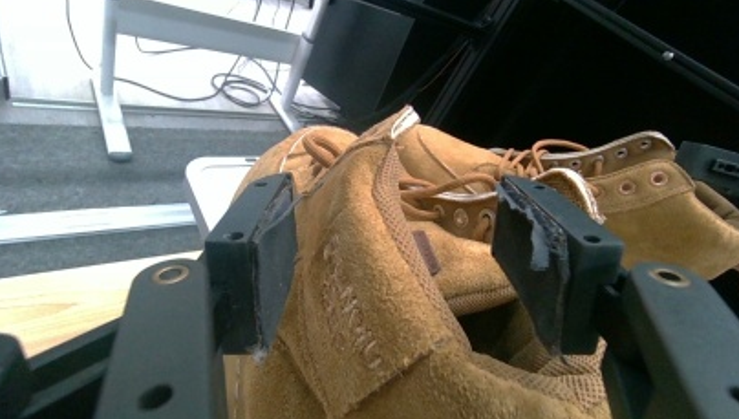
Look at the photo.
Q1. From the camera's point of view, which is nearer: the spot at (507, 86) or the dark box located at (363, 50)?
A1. the spot at (507, 86)

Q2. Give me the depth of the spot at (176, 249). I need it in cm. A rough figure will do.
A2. 118 cm

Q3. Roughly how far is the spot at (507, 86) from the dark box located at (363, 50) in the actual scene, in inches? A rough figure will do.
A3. 27 in

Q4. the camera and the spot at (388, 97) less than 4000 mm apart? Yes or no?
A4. yes

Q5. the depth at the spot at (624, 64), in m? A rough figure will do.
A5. 1.17 m

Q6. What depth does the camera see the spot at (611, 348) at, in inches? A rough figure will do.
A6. 3 in

